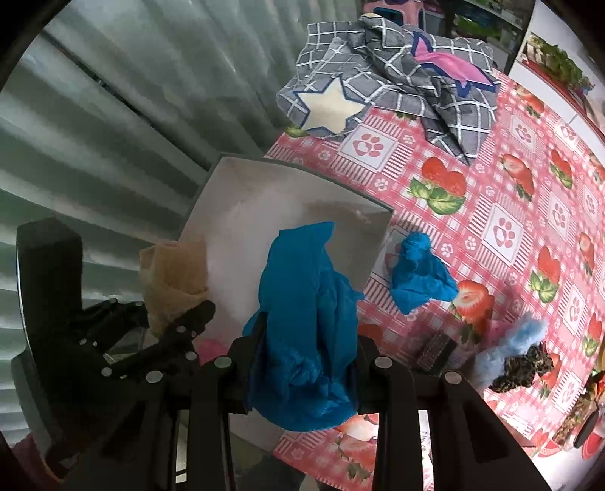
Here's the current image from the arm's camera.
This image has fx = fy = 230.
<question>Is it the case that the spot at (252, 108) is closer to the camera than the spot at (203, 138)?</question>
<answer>no</answer>
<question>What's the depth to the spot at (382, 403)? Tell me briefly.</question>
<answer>That's 0.064 meters.</answer>
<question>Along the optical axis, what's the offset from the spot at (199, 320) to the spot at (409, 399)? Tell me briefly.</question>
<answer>Estimated -0.135 meters.</answer>
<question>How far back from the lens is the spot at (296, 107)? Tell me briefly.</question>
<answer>I'd say 0.321 meters.</answer>
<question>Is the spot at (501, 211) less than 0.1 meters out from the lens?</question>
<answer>no</answer>
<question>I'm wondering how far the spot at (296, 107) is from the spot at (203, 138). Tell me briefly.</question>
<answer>Best guess: 0.463 meters.</answer>
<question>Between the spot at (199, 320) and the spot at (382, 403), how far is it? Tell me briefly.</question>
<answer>Approximately 0.177 meters.</answer>
